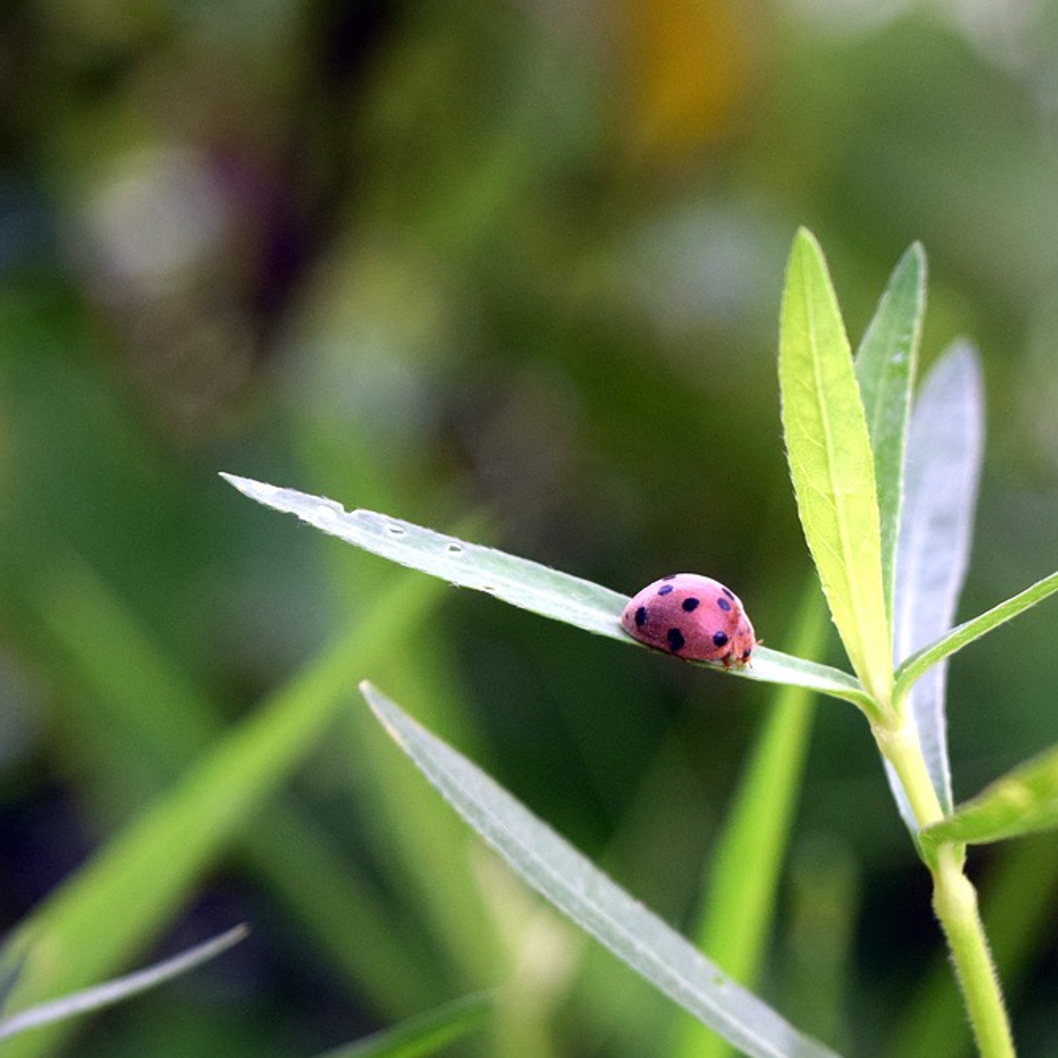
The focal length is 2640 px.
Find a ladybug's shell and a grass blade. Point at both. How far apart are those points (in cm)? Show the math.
Ladybug's shell: at (691, 620), depth ≈ 13.1 cm
Grass blade: at (512, 578), depth ≈ 11.1 cm
Gap in the image plane ≈ 0.7 cm
Depth gap = 13.1 - 11.1 = 2.0 cm
Distance = √(gap in the image plane² + depth gap²) = √(0.7² + 2.0²) = 2.1 cm
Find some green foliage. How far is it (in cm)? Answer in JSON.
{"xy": [673, 954], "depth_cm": 11.7}
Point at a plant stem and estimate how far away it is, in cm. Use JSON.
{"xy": [989, 1042], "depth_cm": 11.2}
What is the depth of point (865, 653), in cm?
11.5
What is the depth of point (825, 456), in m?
0.112
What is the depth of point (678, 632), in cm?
13.0
